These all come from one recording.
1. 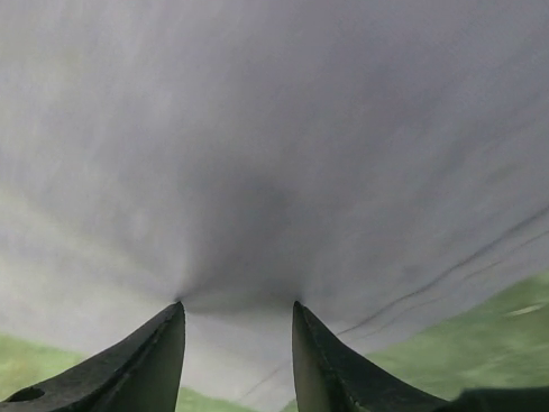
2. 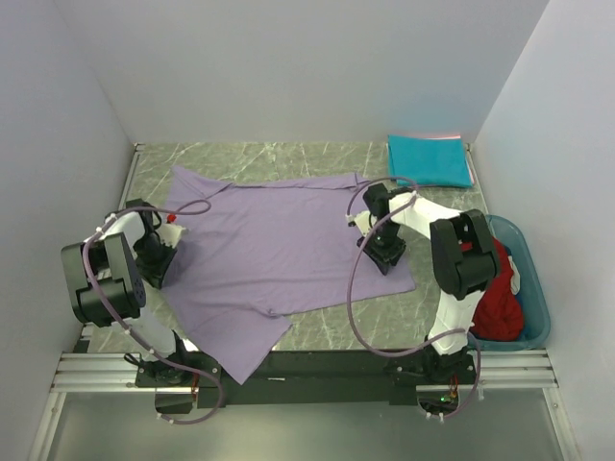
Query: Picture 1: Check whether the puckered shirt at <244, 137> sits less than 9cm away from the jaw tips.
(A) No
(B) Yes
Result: B
